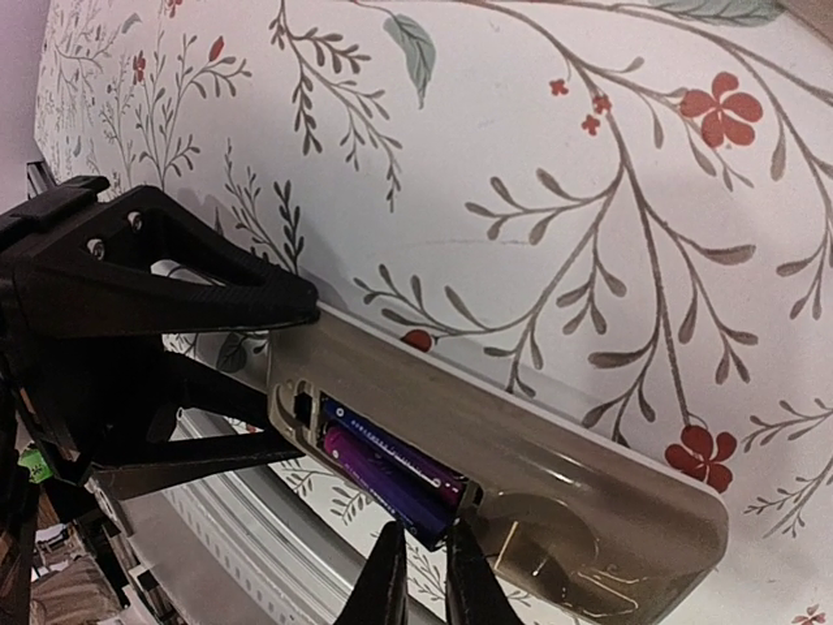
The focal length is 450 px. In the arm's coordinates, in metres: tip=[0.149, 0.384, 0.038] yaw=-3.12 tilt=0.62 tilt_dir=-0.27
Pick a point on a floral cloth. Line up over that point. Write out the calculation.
Floral cloth: at (570, 195)
Where the gripper would land: (429, 532)
Offset right in the picture ≈ 0.020 m
Offset up in the picture ≈ 0.075 m
Picture right, in the arm's axes = (cos(yaw), sin(yaw)) = (cos(-3.12), sin(-3.12)) = (-1.000, -0.022)
Picture up, in the arm's axes = (-sin(yaw), cos(yaw)) = (0.022, -1.000)
Move = offset right · picture right + offset up · picture up = 0.020 · (-1.000, -0.022) + 0.075 · (0.022, -1.000) = (-0.018, -0.075) m
Goal = tip + move = (0.149, 0.384) + (-0.018, -0.075) = (0.131, 0.309) m
Distance to move = √((-0.018)² + (-0.075)²) = 0.077 m
Lined up before the move (within 0.02 m)? 0.077 ≥ 0.02, so no
